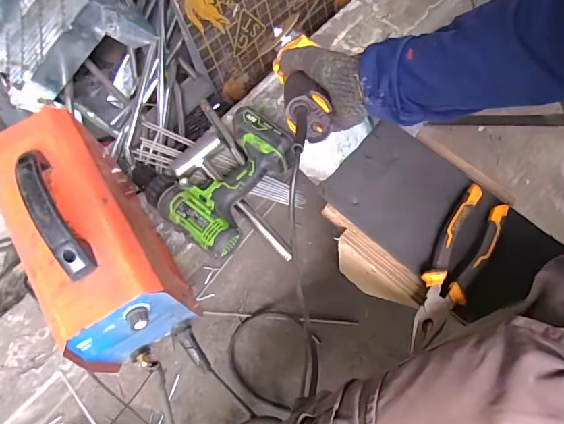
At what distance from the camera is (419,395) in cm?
34.8

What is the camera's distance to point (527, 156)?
33.93 inches

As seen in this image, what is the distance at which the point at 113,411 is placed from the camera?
2.375 feet

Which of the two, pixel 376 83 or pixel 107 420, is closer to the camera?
pixel 376 83

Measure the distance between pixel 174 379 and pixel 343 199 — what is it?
452mm

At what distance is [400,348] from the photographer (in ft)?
2.40

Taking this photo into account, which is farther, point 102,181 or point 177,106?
point 177,106

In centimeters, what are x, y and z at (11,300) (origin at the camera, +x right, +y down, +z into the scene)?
(-69.7, 22.8, 108.4)

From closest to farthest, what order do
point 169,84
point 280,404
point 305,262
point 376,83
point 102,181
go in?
point 376,83
point 102,181
point 280,404
point 305,262
point 169,84

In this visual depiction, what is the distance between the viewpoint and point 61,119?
0.58 meters

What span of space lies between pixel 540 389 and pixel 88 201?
1.684 ft

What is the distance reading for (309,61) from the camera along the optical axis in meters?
0.51

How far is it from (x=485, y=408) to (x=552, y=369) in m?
0.06

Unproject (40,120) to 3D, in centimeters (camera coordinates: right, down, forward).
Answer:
(-32.3, -12.2, 56.4)

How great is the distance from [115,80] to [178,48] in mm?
368

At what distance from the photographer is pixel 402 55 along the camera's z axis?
1.392 feet

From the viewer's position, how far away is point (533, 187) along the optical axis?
79.4cm

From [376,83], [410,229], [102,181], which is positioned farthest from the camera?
[102,181]

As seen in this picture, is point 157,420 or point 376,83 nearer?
point 376,83

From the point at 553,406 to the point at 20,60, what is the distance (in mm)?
1248

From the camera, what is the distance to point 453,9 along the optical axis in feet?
3.07

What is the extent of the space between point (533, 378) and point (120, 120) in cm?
93.9

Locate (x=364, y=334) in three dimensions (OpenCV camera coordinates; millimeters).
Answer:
(146, 216, 743)
